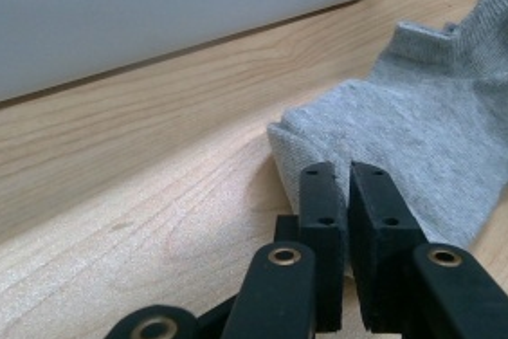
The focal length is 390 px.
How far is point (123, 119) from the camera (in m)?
0.135
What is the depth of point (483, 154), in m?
0.158
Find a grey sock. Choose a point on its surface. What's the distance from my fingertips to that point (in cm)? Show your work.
Where the fingertips would meet: at (336, 199), depth ≈ 11.4 cm
Grey sock: at (449, 118), depth ≈ 16.3 cm
Forward = object depth − fingertip depth = 16.3 − 11.4 = 4.9 cm
Right of the fingertips ≈ 5.2 cm
Down from the fingertips ≈ -3.1 cm
Total distance = √(forward² + right² + down²) = √(4.9² + 5.2² + (-3.1)²) = 7.8 cm
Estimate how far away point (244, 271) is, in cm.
11.6
